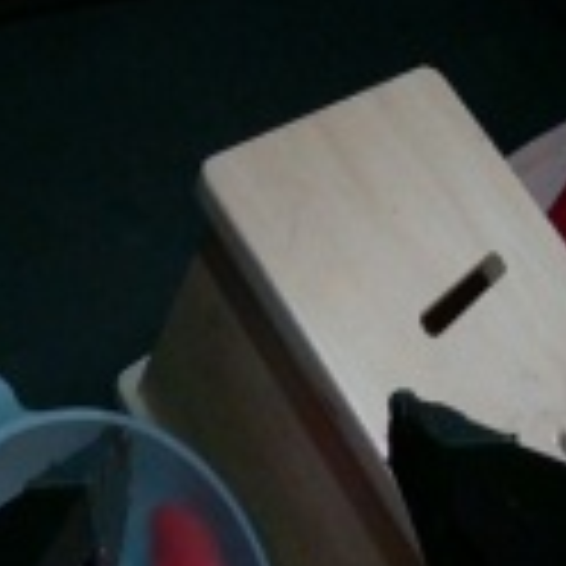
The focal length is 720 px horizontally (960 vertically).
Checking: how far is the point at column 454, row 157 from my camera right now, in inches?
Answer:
It's roughly 13.0 in from the lens.
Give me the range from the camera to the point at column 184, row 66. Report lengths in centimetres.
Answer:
Somewhere near 47.1 cm.
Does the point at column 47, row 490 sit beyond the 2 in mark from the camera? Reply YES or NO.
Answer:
YES
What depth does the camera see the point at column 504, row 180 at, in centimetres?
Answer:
About 34.0 cm from the camera.
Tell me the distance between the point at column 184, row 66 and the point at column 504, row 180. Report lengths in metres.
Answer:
Around 0.225 m.
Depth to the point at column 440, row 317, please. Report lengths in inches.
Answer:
11.0 in.
